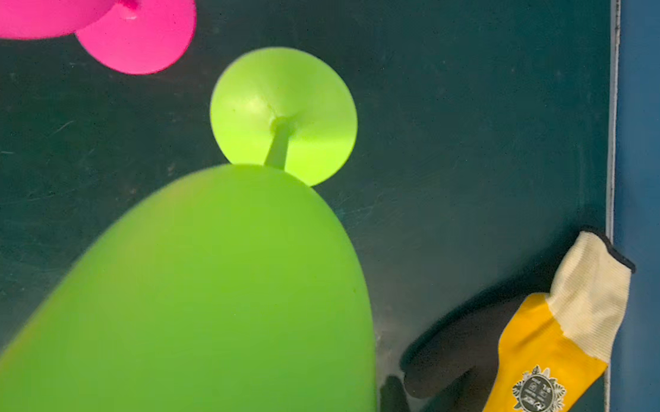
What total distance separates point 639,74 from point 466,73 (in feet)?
0.549

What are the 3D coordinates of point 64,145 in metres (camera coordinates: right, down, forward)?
(-0.171, -0.038, 0.276)

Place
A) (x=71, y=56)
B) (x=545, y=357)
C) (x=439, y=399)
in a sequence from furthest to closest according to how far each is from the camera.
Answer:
(x=439, y=399), (x=545, y=357), (x=71, y=56)

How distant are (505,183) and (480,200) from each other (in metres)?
0.024

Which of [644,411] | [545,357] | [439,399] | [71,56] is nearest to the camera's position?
[71,56]

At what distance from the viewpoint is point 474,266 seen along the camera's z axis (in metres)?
0.313

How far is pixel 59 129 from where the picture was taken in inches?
10.77

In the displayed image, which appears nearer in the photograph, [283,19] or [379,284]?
[283,19]

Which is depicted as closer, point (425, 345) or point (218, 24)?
point (218, 24)

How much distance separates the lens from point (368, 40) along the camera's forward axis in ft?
0.908

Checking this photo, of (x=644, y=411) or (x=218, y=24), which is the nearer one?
(x=218, y=24)

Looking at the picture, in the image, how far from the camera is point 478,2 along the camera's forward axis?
0.909 ft

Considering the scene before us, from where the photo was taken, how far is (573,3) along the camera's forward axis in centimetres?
28.2

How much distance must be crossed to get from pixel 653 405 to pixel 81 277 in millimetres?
470

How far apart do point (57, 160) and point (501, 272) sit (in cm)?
32.7

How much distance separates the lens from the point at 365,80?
281 mm

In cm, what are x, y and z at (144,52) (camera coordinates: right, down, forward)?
(-12.0, -9.4, 26.8)

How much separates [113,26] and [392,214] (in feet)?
0.724

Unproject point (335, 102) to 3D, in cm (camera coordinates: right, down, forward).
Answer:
(0.3, -4.0, 16.1)

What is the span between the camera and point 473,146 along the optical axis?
0.971 ft

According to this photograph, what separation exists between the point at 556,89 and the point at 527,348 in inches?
7.36

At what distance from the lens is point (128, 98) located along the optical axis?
0.897 feet

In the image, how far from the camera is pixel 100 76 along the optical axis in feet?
0.886
